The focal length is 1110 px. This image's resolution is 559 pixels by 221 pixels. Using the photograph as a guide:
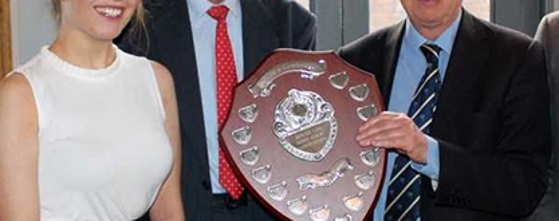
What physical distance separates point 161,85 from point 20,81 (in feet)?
1.09

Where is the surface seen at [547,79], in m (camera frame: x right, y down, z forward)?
(0.64, -0.07, 2.61)

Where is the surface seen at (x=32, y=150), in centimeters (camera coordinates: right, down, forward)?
(-50, 8, 229)

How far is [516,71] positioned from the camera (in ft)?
8.30

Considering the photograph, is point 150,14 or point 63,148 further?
point 150,14

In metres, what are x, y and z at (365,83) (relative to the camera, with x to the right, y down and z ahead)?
(0.19, -0.06, 2.51)

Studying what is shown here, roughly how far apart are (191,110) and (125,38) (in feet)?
0.83

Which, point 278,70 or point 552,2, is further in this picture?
point 552,2

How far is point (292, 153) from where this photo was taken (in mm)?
2497

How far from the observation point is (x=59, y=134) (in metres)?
2.32

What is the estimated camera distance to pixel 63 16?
244 cm

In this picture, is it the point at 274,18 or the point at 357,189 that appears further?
the point at 274,18

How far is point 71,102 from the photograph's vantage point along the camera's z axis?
92.2 inches

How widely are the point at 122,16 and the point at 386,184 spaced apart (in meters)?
0.71

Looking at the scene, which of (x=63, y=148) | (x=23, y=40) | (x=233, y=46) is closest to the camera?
(x=63, y=148)

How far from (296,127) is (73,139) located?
19.5 inches

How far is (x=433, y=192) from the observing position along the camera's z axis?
98.9 inches

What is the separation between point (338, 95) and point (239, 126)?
0.23m

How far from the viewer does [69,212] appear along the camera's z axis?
235cm

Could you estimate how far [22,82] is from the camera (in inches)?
91.4

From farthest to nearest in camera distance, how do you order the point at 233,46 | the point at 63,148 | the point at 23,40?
the point at 23,40, the point at 233,46, the point at 63,148

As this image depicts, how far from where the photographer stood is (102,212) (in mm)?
2371

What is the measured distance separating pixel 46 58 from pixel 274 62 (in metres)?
0.50
